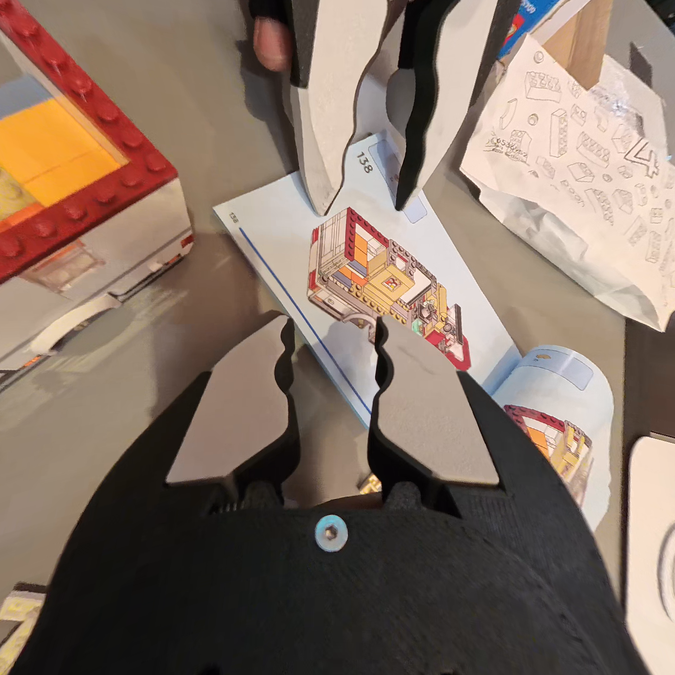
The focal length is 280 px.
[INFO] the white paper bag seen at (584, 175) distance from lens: 8.1 inches.
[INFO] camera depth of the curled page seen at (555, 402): 6.4 inches.
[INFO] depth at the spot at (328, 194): 5.7 inches.
